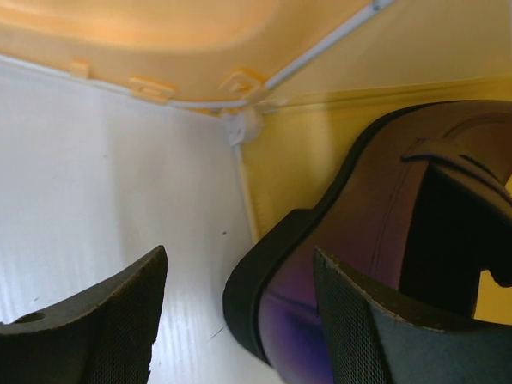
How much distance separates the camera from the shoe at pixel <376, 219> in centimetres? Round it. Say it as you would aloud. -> Seventeen centimetres.
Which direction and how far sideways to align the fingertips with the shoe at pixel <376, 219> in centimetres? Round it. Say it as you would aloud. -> Right by seven centimetres.
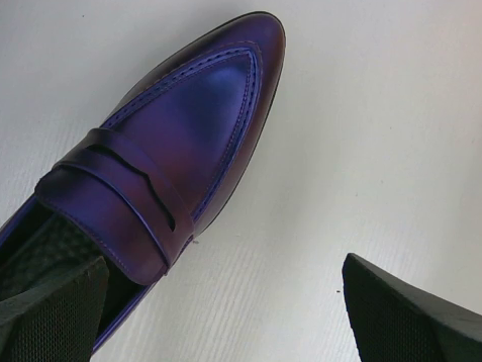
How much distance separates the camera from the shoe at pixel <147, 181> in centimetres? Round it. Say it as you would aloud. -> Twenty-one centimetres.
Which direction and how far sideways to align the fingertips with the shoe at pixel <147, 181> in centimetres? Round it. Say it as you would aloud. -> Left by four centimetres.
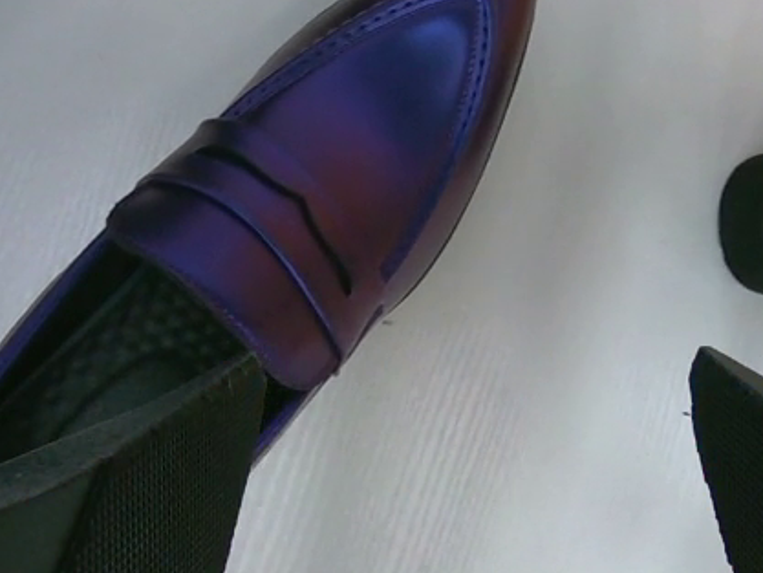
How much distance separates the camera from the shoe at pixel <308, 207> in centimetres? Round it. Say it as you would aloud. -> Twenty-two centimetres.
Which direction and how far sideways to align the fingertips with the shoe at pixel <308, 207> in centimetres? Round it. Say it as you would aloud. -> Left by five centimetres.
